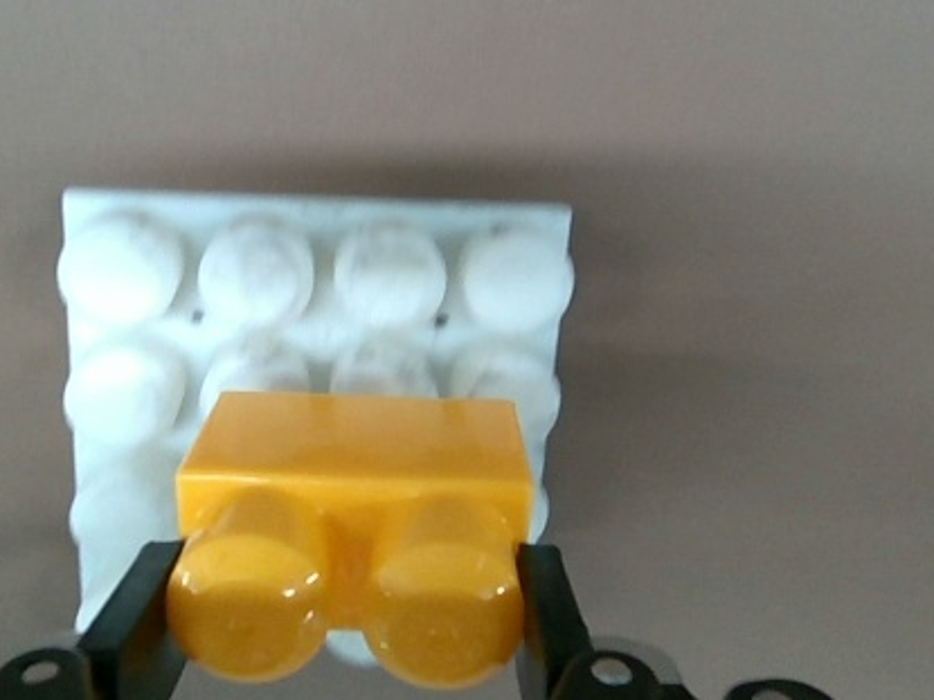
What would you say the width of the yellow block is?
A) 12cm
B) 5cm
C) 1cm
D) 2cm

B

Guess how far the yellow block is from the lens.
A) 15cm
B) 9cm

A

